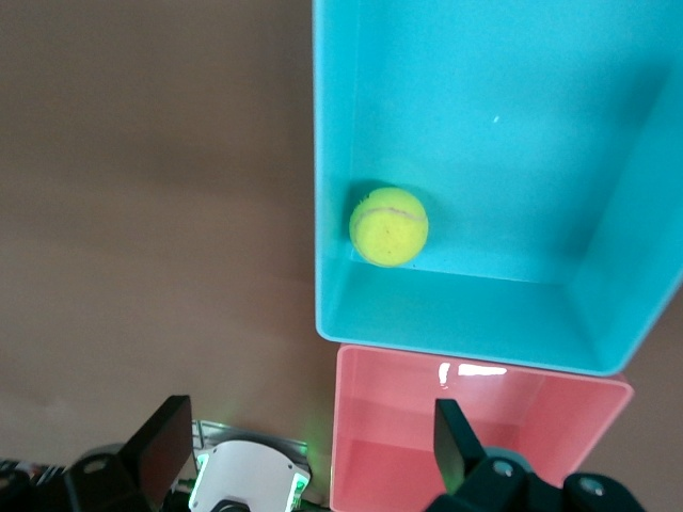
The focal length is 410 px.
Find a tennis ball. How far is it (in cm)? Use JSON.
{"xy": [387, 224], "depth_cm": 30.8}
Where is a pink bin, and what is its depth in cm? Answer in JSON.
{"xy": [549, 416], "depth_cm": 43.8}
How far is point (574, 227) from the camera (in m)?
0.342
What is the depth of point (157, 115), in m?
0.342
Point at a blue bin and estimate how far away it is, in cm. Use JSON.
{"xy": [527, 117], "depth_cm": 29.8}
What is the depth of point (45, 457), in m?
0.820
